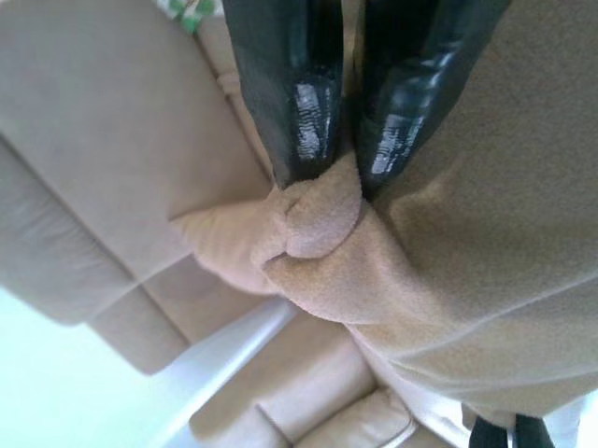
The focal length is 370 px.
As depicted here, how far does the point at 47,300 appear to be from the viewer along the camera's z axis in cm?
84.5

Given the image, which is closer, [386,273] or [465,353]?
[386,273]

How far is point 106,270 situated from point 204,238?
260 mm

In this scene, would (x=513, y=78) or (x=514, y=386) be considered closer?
(x=513, y=78)

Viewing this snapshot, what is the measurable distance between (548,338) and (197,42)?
78.1 centimetres

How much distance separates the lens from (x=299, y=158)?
70 millimetres

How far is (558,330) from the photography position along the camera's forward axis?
0.395 feet

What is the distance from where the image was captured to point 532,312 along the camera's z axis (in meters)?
0.12

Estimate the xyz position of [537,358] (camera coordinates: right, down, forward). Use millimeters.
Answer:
(84, 45, 133)

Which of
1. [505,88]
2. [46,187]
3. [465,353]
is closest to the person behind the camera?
[505,88]

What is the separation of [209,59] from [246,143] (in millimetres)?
191

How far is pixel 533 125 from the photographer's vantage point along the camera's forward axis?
0.09m

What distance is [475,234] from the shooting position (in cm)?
9.4

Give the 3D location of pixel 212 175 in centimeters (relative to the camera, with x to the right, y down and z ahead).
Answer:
(-20.1, -12.8, 84.9)

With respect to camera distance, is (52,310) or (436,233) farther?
(52,310)

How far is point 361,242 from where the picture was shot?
0.08 metres

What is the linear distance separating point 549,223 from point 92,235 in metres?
0.90

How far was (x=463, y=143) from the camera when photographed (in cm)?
9.1

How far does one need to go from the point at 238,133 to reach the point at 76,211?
0.39 m

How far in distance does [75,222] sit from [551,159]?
2.958ft

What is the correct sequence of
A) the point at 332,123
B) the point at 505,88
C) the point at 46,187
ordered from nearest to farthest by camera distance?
1. the point at 332,123
2. the point at 505,88
3. the point at 46,187

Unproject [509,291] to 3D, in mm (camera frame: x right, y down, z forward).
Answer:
(51, 15, 91)

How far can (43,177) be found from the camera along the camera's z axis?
0.74 meters
